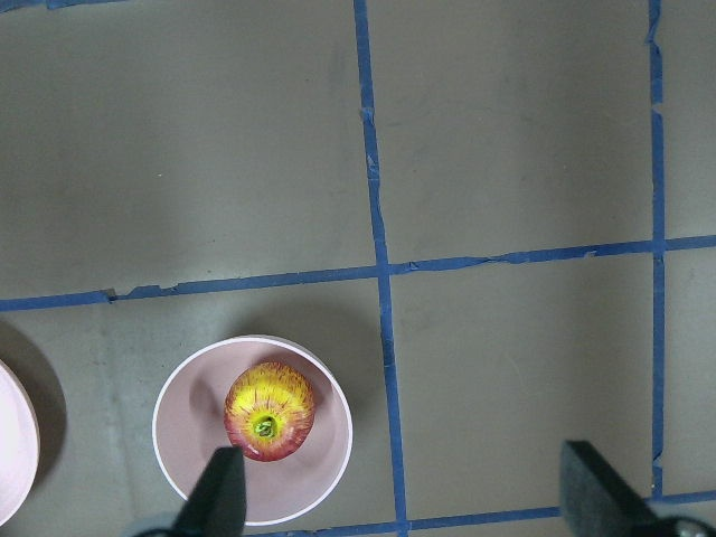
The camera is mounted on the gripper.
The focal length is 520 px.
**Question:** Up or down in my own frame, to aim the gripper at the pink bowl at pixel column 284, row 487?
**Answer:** Down

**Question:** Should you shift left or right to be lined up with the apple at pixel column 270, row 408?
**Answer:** Left

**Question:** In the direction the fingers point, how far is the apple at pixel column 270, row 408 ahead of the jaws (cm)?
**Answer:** 22.2 cm

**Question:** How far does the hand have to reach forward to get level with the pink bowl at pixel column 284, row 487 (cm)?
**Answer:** 26.0 cm

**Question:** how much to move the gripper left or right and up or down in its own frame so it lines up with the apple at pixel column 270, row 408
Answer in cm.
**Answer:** Left by 8.0 cm, down by 6.7 cm

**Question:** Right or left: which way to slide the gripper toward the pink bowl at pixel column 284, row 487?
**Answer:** Left

